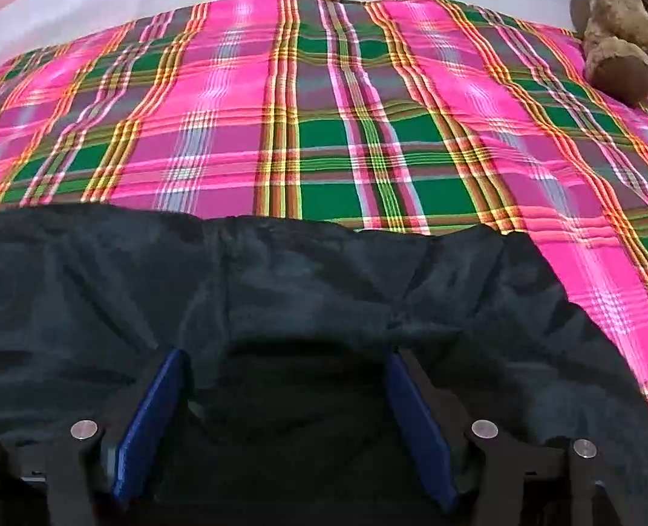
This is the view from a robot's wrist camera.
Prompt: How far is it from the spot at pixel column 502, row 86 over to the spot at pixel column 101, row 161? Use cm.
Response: My estimate is 40.0cm.

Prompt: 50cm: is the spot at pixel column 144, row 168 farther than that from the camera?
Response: No.

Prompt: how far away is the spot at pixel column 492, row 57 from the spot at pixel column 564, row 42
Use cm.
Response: roughly 22.9cm

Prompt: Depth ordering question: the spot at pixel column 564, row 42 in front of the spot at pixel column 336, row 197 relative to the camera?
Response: No.

